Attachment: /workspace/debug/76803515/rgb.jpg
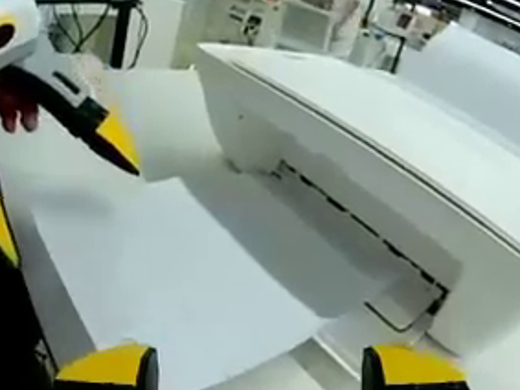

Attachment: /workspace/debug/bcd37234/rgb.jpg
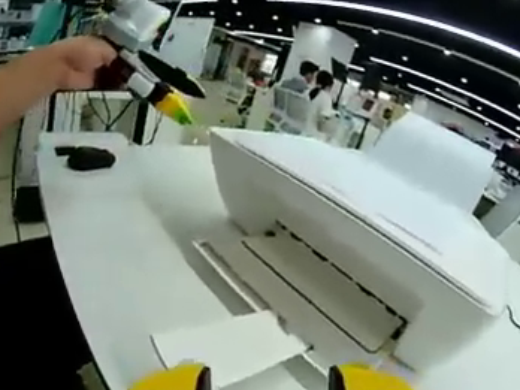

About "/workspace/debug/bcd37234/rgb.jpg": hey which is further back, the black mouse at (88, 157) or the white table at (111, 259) The black mouse
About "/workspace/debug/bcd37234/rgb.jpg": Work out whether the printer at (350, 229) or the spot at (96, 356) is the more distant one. The printer at (350, 229)
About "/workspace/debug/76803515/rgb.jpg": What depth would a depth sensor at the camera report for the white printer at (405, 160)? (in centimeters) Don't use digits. Twenty-five centimetres
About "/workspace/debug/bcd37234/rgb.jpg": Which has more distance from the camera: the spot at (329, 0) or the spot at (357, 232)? The spot at (329, 0)
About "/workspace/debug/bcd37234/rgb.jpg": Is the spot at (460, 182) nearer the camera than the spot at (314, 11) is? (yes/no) Yes
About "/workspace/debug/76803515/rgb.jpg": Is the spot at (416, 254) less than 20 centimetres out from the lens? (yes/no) No
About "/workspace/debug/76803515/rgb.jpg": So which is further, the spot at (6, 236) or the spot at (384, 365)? The spot at (6, 236)
